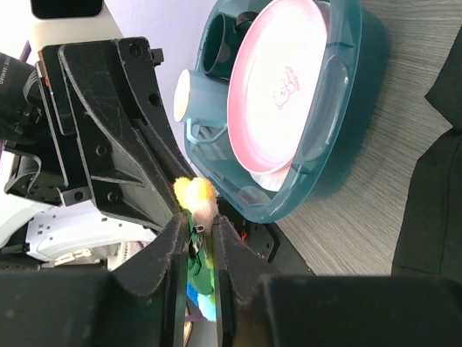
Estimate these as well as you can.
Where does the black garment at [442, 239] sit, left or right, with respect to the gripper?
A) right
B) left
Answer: A
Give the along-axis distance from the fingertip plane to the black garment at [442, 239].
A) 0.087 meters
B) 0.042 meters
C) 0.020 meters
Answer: B
